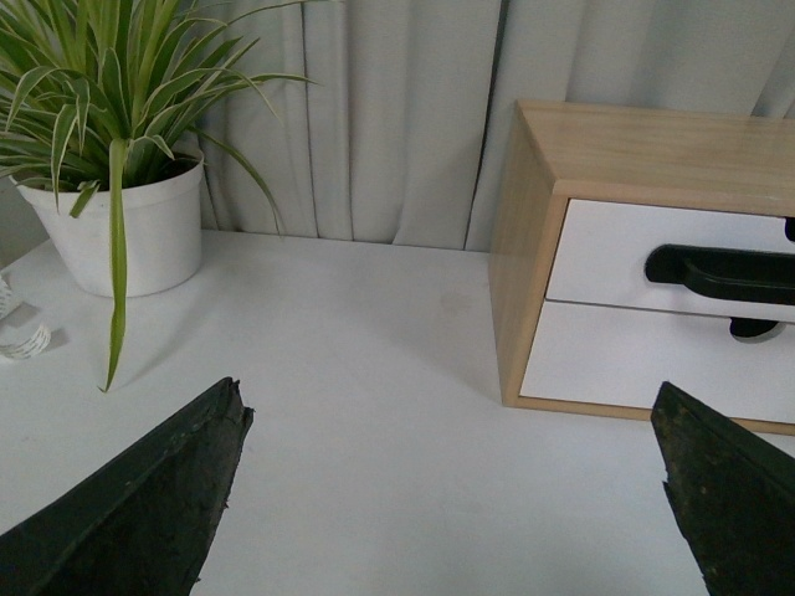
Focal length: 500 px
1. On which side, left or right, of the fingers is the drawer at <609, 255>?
I'm going with right.
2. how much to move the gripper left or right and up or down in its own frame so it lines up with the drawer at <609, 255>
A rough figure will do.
Shift 14 cm right and 7 cm down.
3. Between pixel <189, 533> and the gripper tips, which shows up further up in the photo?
In the photo, the gripper tips appear further up.
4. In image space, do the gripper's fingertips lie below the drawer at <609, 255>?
Yes.
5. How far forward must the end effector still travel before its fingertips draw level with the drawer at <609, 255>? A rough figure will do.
Still 23 cm.
